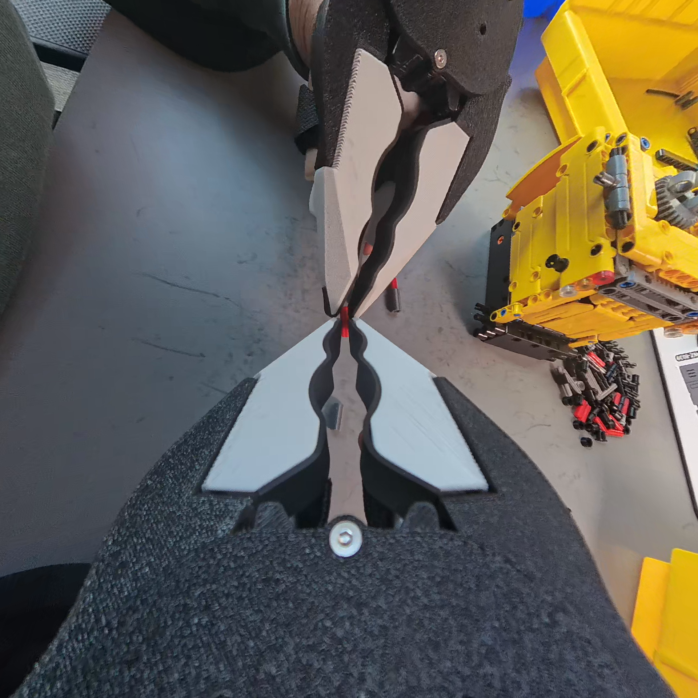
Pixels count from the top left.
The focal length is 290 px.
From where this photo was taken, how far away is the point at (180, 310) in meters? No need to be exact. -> Roughly 0.17 meters.
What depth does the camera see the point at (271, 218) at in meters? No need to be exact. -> Depth: 0.20 meters.
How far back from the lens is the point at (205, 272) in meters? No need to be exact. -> The camera is 0.18 meters from the point at (205, 272).
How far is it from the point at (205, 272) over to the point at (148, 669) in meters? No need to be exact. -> 0.17 meters
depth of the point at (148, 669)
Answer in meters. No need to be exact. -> Somewhere near 0.04 meters.
